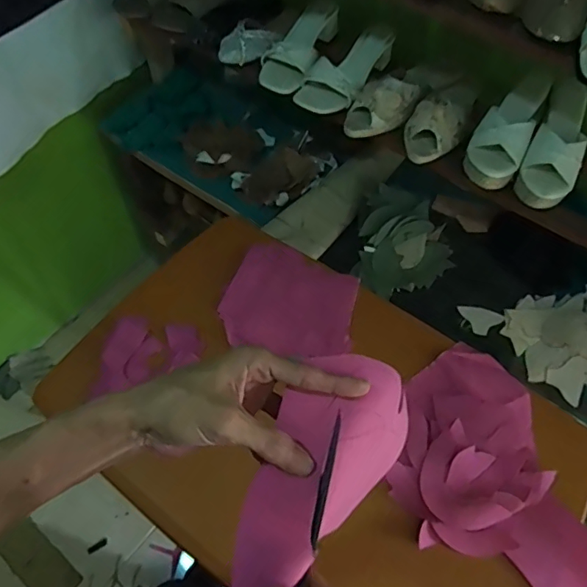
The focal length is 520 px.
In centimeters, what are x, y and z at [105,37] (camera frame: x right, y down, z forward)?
(-42.2, -57.6, 116.4)

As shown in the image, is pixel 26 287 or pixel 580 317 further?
pixel 26 287

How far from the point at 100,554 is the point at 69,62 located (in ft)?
3.88

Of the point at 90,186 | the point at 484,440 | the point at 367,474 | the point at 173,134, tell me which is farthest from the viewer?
the point at 90,186

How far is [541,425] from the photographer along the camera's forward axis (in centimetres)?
82.7

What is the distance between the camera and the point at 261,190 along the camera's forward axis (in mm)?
1106

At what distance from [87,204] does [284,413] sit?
3.931ft

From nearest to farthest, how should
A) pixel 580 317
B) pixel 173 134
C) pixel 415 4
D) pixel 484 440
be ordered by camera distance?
pixel 415 4 → pixel 484 440 → pixel 580 317 → pixel 173 134

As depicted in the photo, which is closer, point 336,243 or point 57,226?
point 336,243

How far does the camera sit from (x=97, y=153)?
1287 mm

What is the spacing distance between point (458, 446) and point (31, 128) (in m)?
1.09

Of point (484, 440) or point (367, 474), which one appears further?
point (484, 440)

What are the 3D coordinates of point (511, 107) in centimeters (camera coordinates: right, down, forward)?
(34.7, -29.6, 82.5)

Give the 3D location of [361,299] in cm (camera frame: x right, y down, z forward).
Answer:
(12.3, 1.1, 93.4)

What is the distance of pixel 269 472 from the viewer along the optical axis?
1.158 ft

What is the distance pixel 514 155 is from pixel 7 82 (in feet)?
3.18

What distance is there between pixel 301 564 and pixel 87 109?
47.41 inches

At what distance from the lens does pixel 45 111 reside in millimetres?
1161

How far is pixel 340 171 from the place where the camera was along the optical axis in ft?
3.48

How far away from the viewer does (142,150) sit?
1.17 meters

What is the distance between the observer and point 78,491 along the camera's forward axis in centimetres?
137.8

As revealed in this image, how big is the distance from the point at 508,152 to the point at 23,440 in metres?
0.74

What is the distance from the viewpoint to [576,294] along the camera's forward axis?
0.96 m
